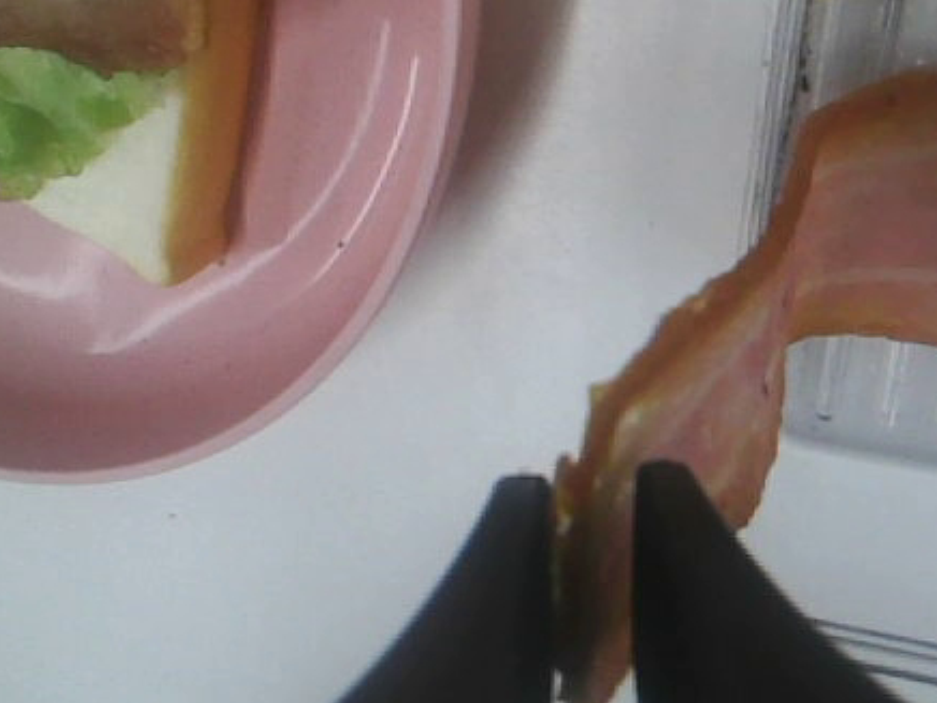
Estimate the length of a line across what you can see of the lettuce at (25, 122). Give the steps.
True size: about 2.8 cm
Endpoints: (24, 197), (27, 50)
Size in pixels = sqrt((27 - 24)^2 + (197 - 50)^2) = 147 px
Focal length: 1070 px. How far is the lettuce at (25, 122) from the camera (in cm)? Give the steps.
Depth = focal length * true size / size in pixels = 1070 * 2.8 / 147 = 20.4 cm
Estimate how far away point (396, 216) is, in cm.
18.3
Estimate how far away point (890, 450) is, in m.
0.206
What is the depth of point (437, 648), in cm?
8.2
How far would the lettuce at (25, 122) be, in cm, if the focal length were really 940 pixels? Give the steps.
Depth = focal length * true size / size in pixels = 940 * 2.8 / 147 = 17.9 cm
